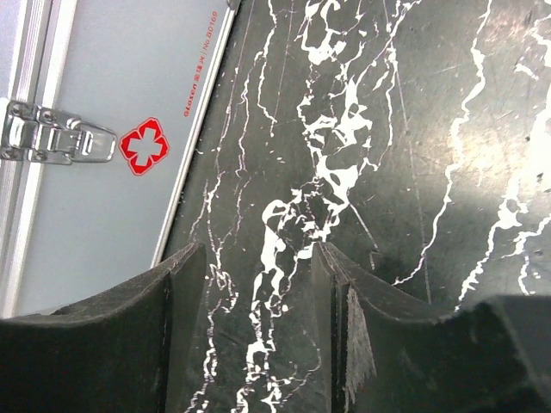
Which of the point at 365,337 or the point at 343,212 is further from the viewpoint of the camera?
the point at 343,212

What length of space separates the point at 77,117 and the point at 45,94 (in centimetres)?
1.9

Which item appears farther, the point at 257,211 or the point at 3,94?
the point at 257,211

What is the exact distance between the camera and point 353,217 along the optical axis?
0.679 ft

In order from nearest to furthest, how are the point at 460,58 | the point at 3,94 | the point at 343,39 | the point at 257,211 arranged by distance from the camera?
the point at 3,94 < the point at 460,58 < the point at 343,39 < the point at 257,211

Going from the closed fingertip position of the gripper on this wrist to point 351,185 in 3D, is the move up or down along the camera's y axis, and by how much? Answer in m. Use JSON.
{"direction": "up", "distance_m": 0.032}

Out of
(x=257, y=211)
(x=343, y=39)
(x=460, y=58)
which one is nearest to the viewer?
(x=460, y=58)

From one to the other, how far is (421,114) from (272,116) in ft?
0.315

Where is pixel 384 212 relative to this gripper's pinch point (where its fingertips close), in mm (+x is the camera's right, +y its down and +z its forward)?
(71, -15, 48)

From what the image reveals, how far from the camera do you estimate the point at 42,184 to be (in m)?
0.179

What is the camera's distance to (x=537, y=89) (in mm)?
160

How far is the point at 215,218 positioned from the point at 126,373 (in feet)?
0.634

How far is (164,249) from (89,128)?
126 millimetres

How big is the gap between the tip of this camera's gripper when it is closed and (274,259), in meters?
0.088

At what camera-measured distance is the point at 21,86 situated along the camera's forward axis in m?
0.156

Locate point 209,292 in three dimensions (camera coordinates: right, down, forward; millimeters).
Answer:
(-52, 65, 266)

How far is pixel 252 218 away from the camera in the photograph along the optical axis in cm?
24.4

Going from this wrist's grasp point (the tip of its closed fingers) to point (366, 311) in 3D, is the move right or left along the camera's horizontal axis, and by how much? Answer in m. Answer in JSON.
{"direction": "right", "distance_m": 0.027}

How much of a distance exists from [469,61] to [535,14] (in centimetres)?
3.2

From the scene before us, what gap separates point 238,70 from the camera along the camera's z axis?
0.247m

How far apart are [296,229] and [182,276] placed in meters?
0.122

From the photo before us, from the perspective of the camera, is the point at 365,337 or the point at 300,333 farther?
the point at 300,333

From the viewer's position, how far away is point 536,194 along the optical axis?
16.1 centimetres

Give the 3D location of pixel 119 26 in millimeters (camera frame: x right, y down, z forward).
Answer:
(-85, -99, 181)

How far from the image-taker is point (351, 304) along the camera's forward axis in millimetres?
83

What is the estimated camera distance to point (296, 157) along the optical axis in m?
0.225

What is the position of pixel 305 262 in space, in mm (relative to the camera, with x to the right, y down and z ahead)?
(19, 35, 224)
